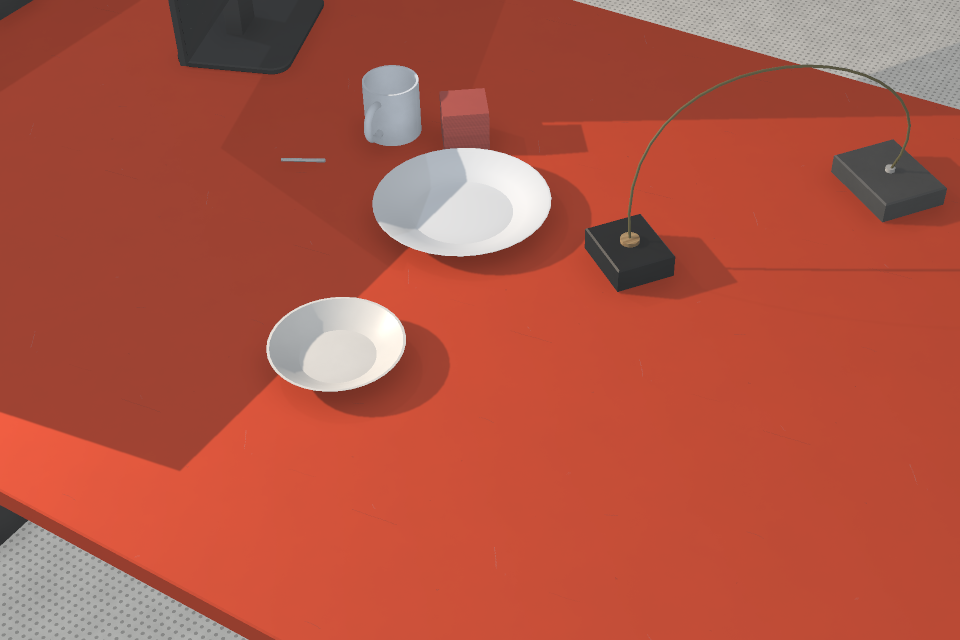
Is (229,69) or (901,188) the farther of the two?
(229,69)

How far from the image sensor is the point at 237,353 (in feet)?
5.389

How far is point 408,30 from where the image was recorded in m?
2.161

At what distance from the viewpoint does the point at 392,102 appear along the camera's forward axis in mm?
1894

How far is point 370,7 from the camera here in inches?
87.17

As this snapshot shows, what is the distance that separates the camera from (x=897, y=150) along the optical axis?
1856mm

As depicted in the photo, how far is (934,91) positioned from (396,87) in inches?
84.32

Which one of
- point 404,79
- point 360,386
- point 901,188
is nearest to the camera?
point 360,386

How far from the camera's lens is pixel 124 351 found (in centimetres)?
164.9

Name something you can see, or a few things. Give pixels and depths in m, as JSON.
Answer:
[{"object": "block", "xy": [464, 119], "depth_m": 1.887}, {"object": "plate", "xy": [461, 202], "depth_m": 1.837}]

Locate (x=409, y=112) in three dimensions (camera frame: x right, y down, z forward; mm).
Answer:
(-93, -274, 1915)

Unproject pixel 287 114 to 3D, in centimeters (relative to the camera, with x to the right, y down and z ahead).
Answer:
(-26.5, -28.3, 200.1)

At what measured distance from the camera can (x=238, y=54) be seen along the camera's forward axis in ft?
6.898

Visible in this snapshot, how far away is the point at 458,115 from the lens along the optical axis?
74.11 inches

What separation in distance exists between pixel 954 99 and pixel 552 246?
7.282ft

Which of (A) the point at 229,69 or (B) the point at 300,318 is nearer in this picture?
(B) the point at 300,318

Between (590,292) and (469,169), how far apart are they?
10.85 inches

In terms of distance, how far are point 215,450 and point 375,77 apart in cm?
63.4
